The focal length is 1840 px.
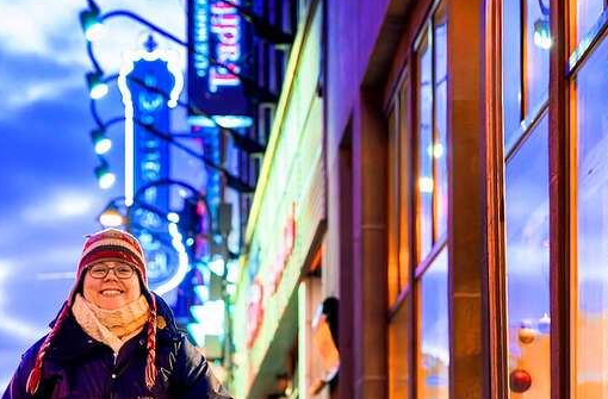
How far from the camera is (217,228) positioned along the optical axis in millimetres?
34090

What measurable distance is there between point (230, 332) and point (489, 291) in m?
29.9

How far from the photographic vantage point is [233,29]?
29983 mm

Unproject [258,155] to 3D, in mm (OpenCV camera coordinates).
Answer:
(-760, -730, 30424)

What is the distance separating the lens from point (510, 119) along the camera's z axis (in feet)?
30.8

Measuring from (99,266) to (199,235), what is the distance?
28.1 m

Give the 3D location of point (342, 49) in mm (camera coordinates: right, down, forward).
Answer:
(345, -1338, 16406)

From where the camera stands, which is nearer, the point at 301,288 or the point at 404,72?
the point at 404,72

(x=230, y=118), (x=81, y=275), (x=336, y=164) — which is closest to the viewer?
(x=81, y=275)

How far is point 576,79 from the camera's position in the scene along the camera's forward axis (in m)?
7.59

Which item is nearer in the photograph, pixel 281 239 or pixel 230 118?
pixel 281 239

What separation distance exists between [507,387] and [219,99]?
23665 mm

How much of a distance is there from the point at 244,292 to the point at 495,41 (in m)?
27.7

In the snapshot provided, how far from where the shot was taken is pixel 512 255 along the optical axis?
362 inches

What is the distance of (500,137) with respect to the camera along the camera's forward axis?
21.1 ft

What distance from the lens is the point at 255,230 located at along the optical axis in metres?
31.2

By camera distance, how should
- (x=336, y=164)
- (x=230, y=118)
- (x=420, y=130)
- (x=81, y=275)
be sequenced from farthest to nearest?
(x=230, y=118)
(x=336, y=164)
(x=420, y=130)
(x=81, y=275)

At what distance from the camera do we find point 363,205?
48.8ft

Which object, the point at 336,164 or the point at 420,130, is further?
the point at 336,164

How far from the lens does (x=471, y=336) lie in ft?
34.4

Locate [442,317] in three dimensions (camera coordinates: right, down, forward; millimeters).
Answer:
(877, 745, 11578)

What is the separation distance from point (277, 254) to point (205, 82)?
18.9ft

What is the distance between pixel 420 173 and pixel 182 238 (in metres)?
27.6
